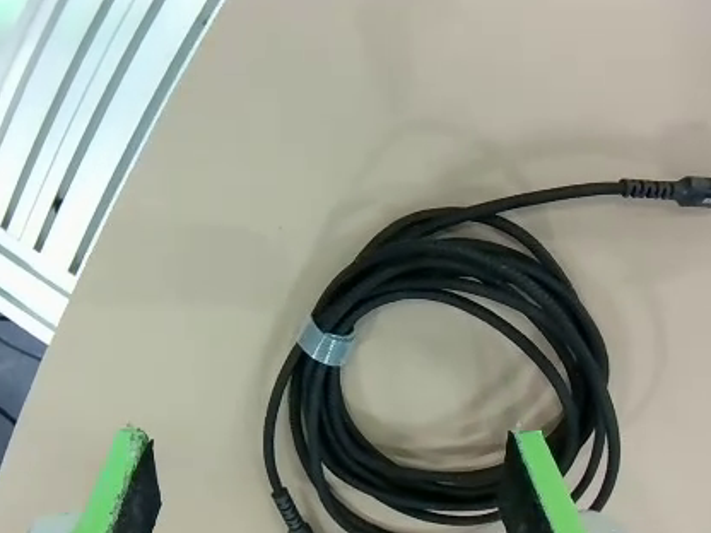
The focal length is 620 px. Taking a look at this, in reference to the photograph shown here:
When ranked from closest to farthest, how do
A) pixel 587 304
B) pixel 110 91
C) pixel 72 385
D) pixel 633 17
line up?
pixel 633 17
pixel 587 304
pixel 72 385
pixel 110 91

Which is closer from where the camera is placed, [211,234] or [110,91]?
[211,234]

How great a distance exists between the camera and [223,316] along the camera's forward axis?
0.758 feet

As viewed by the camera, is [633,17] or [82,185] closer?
[633,17]

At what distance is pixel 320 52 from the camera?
202 mm

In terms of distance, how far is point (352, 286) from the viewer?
209 mm

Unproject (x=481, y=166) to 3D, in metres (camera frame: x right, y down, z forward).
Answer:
(0.044, -0.035, 0.211)

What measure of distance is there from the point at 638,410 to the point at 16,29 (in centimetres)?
40.1

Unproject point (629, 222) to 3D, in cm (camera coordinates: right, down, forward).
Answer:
(10.1, -1.7, 21.3)

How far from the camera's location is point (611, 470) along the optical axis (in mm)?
189

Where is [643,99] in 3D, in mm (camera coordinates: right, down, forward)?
(104, -60, 200)

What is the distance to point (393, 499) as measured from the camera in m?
0.23

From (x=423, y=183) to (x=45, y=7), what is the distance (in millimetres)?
283

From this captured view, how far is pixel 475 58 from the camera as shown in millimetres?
201

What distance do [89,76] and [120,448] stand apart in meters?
0.30

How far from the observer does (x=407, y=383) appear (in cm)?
23.5

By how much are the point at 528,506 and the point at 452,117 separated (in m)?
0.14

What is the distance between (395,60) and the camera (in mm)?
202

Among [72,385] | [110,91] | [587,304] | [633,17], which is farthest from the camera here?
[110,91]

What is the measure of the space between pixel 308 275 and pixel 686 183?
140 mm

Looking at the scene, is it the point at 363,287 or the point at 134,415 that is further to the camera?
the point at 134,415

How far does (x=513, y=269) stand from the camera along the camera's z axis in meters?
0.20

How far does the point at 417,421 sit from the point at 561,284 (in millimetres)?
79
